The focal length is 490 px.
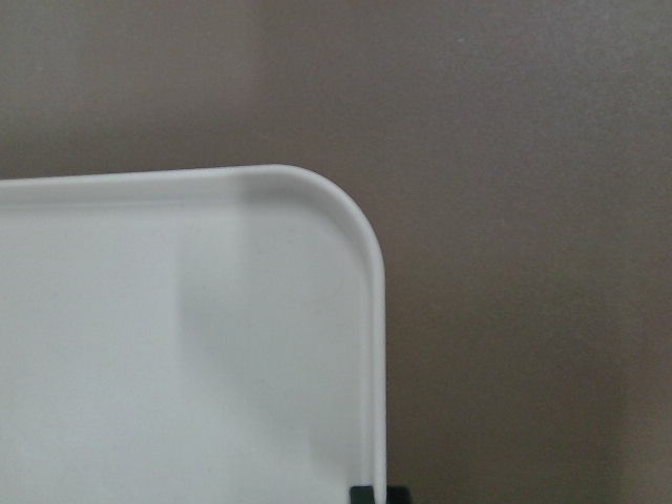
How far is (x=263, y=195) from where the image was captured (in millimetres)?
204

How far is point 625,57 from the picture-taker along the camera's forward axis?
0.177 meters

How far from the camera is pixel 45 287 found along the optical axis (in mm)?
219

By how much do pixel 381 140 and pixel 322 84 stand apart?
0.037m

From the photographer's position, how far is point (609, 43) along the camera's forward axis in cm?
17.9

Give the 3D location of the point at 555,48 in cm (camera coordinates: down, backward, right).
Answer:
(-7.7, -18.4, 8.3)

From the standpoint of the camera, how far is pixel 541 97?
186 millimetres

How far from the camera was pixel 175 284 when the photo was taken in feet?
0.682

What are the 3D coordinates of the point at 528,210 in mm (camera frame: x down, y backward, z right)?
(-15, -187, 74)

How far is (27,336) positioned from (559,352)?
0.741 ft

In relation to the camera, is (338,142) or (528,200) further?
(338,142)

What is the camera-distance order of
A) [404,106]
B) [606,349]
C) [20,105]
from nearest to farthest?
[606,349]
[404,106]
[20,105]

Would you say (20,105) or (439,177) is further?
(20,105)

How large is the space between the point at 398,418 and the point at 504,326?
0.057 m

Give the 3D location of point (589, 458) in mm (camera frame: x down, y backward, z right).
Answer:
(77, -179, 93)

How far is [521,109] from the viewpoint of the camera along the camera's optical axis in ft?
0.616

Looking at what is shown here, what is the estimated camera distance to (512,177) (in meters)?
0.189

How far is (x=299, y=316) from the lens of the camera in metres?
0.198

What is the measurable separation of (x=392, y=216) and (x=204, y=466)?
0.128 m

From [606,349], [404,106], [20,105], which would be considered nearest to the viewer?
[606,349]

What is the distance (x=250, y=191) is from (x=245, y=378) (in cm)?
7.7

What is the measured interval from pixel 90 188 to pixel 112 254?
0.031 m

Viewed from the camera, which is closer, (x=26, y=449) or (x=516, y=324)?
(x=516, y=324)
